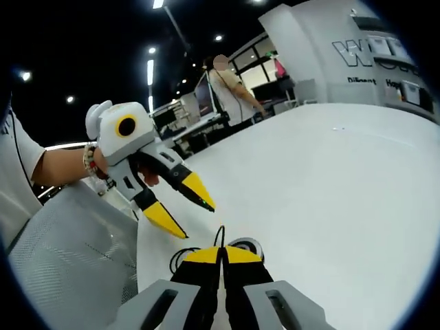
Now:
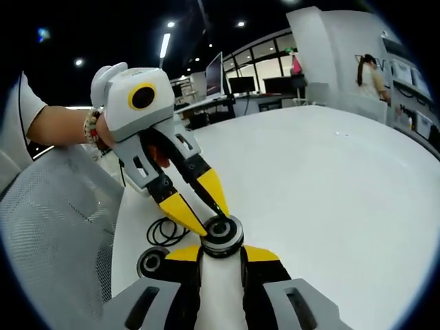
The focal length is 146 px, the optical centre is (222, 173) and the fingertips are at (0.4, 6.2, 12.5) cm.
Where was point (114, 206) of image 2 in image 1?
[131, 241]
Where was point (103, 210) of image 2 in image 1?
[118, 243]
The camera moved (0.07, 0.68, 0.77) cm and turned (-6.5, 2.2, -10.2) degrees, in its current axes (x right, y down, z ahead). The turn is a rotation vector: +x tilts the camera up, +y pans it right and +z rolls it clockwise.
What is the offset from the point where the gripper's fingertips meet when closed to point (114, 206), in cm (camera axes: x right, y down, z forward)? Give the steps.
Match in image 1: (131, 241)
Lens distortion: too large to triangulate
Depth ≈ 23.9 cm
Right of the camera ≈ -22.6 cm
Down from the camera ≈ 7.0 cm
Offset = (right, down, depth) − fingertips = (-22.6, 7.0, 23.9) − (0.4, 6.2, 12.5) = (-23.0, 0.8, 11.4) cm
If I closed now, would that point be between the fingertips? no
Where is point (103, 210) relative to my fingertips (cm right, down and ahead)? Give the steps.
Match in image 1: (118, 243)
Lens distortion: too large to triangulate
Depth ≈ 20.8 cm
Right of the camera ≈ -23.2 cm
Down from the camera ≈ 7.2 cm
Offset = (right, down, depth) − fingertips = (-23.2, 7.2, 20.8) − (0.4, 6.2, 12.5) = (-23.6, 1.0, 8.3) cm
If I closed now, would that point be between the fingertips? no
